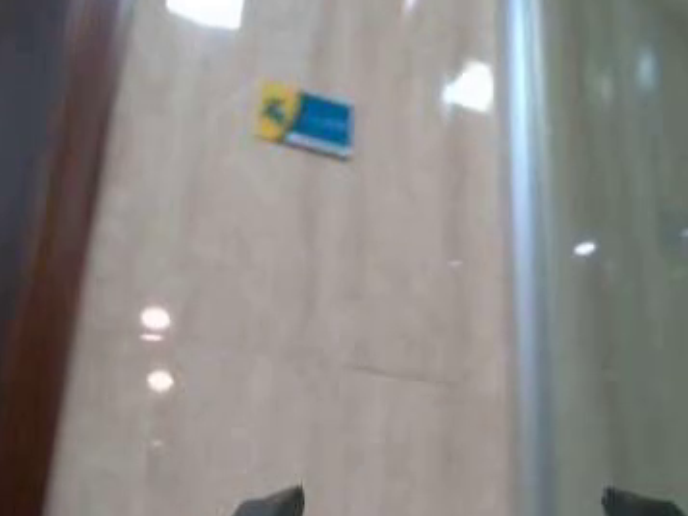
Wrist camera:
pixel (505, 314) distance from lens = 791 mm
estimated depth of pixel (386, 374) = 730 mm
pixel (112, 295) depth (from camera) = 687 mm
